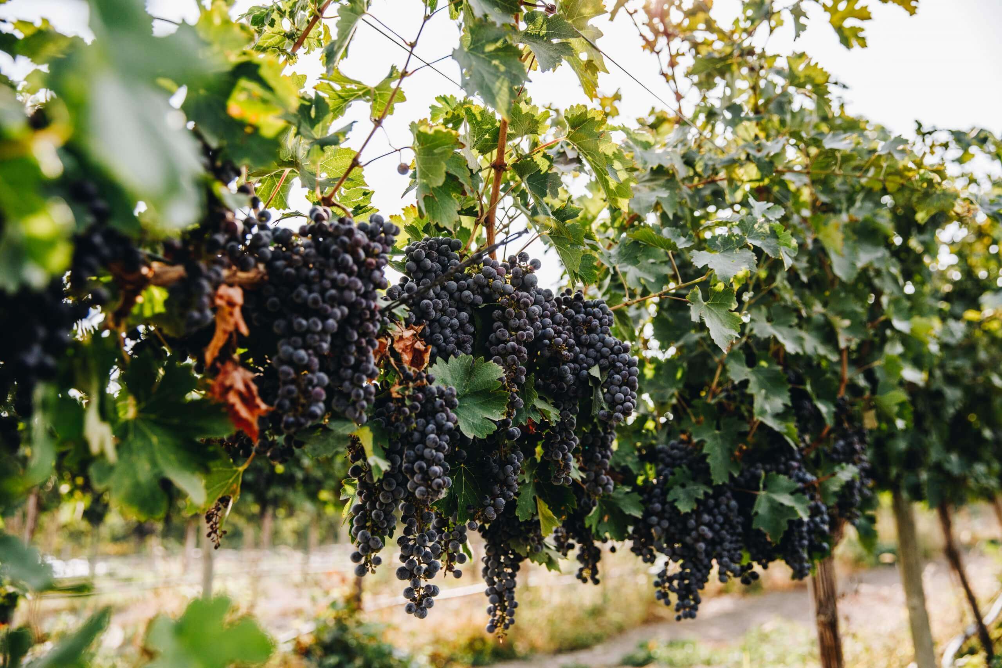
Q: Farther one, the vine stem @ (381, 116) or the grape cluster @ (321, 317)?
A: The vine stem sits farther back.
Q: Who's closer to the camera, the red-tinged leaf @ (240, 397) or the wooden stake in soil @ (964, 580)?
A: I'd say the red-tinged leaf.
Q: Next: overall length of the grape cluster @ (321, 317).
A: 8 inches or so.
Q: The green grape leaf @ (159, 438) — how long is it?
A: around 5 inches
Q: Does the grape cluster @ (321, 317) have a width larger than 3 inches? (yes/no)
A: yes
